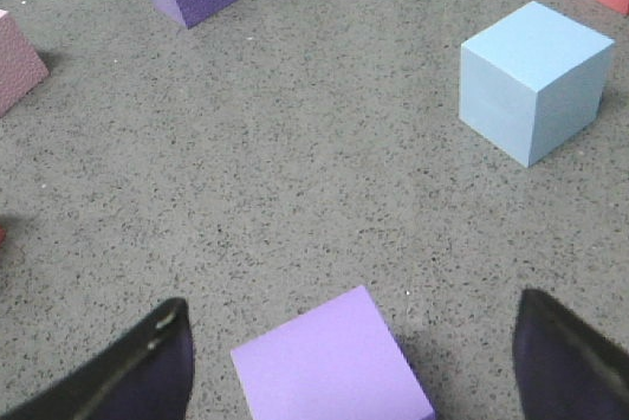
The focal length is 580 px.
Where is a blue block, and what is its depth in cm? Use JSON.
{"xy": [536, 68], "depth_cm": 32.0}
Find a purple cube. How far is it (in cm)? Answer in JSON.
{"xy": [338, 404], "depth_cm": 21.7}
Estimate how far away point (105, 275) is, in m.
0.34
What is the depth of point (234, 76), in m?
0.45
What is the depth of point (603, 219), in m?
0.32
